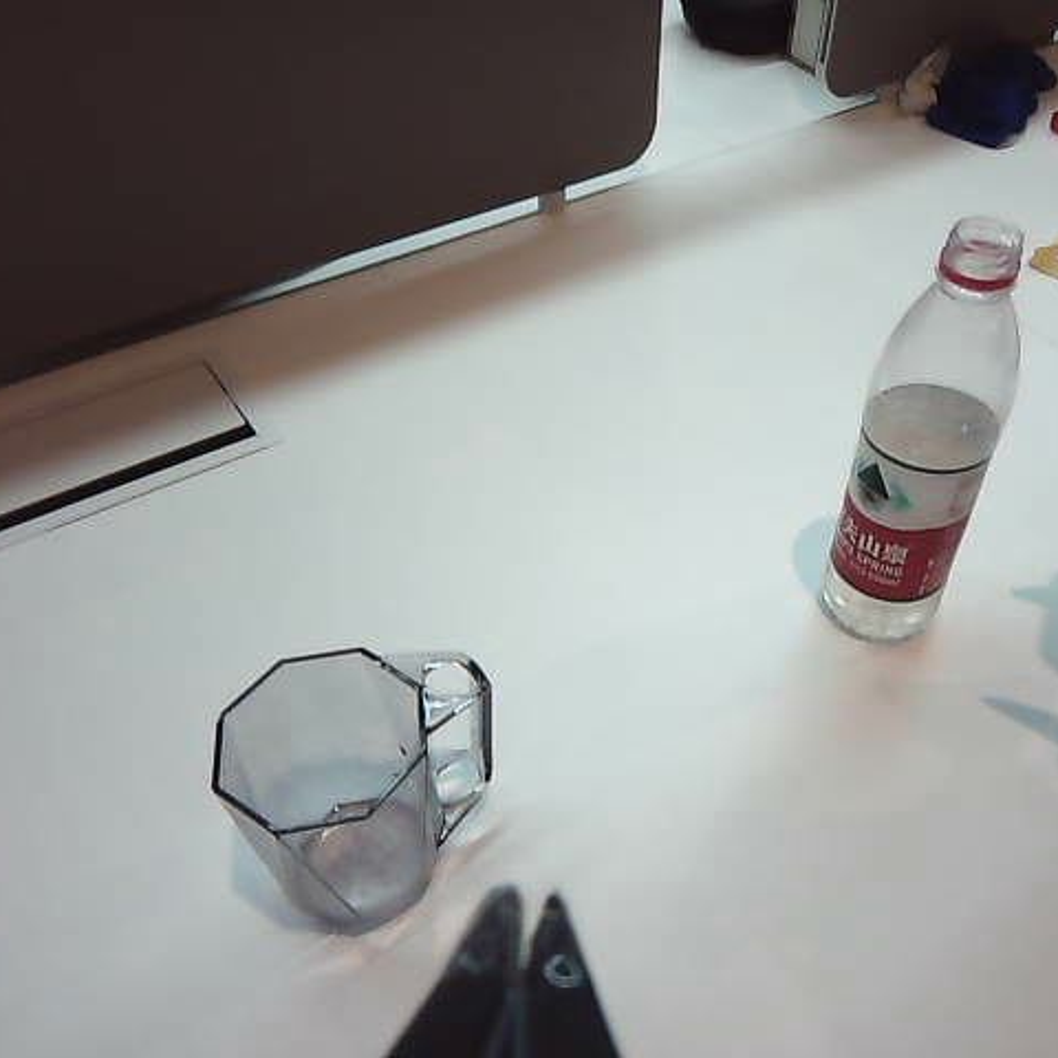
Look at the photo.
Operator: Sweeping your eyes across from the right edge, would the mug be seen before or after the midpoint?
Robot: after
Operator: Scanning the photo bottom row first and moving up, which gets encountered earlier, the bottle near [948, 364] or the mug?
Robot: the mug
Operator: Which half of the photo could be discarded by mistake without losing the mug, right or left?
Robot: right
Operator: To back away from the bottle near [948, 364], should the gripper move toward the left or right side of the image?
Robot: left
